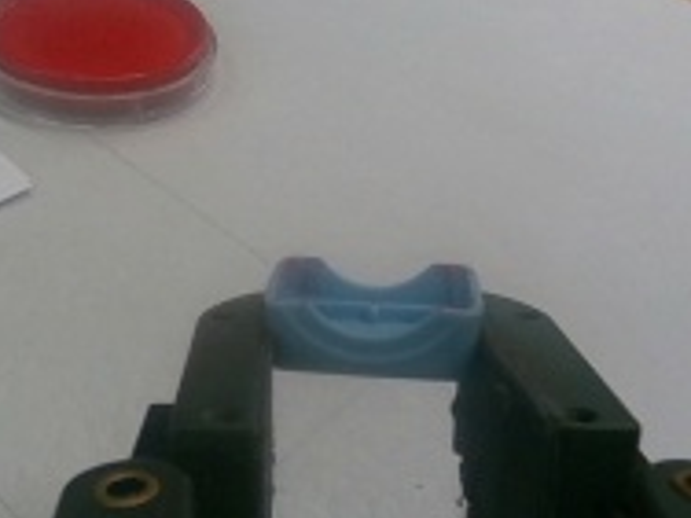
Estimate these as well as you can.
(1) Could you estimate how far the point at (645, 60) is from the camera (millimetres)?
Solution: 347 mm
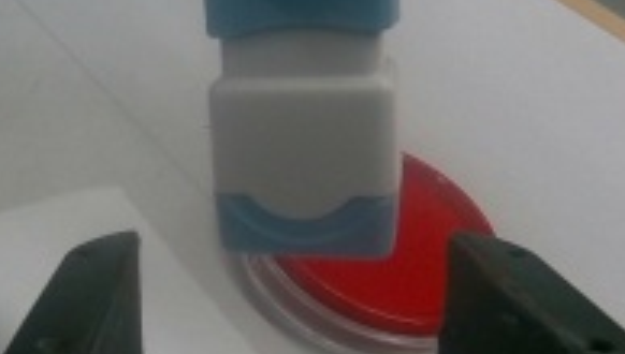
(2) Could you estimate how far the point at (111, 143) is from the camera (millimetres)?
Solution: 216 mm
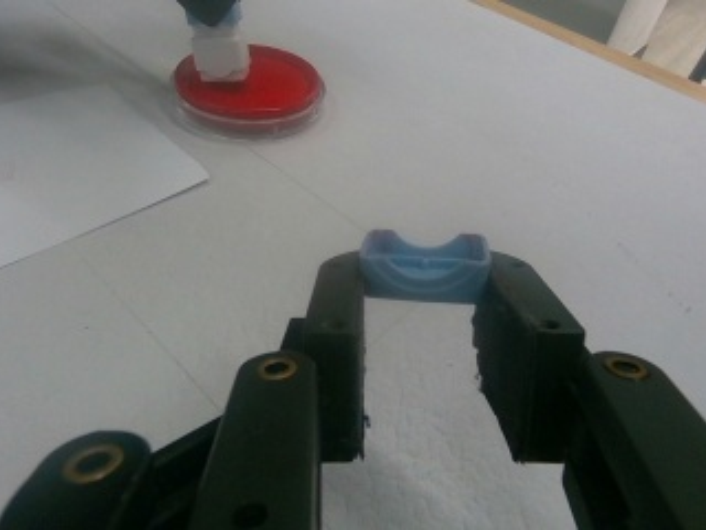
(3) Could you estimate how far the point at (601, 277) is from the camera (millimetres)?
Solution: 202 mm
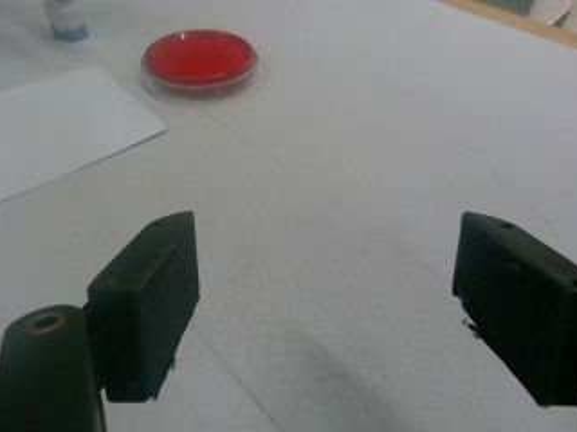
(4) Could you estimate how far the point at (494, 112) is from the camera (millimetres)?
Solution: 261 mm
